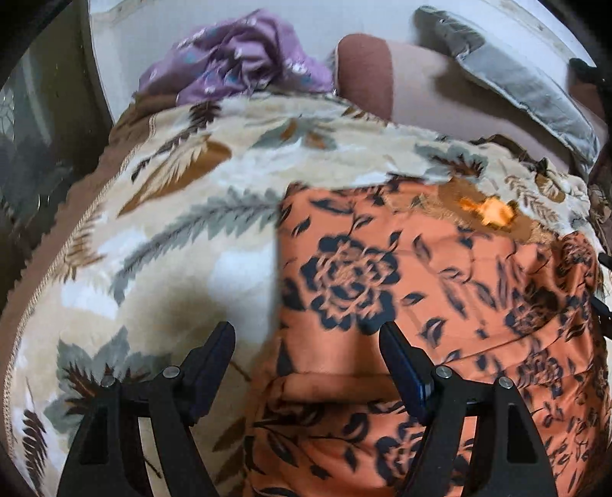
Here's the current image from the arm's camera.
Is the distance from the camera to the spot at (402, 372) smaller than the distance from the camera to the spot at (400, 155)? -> yes
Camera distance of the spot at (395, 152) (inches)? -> Maybe 12 inches.
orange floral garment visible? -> yes
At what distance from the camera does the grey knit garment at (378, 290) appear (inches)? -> The camera can't see the grey knit garment from here.
